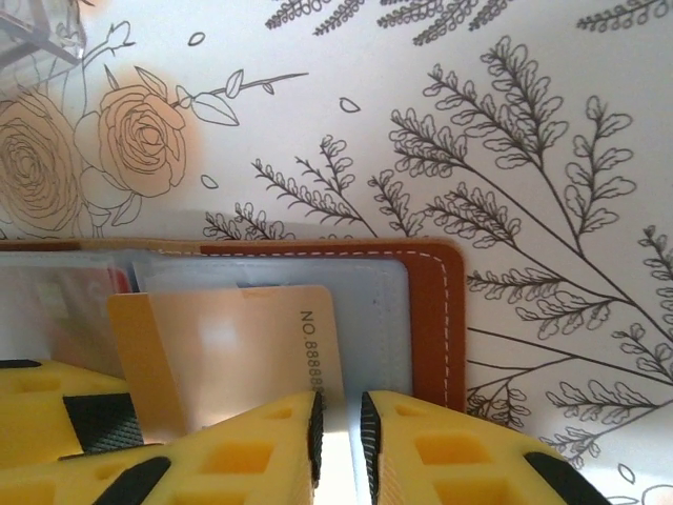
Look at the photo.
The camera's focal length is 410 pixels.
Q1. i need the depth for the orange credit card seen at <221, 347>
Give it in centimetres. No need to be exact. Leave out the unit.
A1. 9

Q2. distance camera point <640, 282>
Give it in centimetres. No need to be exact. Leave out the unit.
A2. 7

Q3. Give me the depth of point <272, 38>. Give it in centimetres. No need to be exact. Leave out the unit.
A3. 8

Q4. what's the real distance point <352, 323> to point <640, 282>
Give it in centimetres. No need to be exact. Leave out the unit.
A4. 5

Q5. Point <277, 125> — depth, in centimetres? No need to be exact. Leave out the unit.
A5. 9

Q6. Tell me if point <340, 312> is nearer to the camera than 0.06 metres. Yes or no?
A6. No

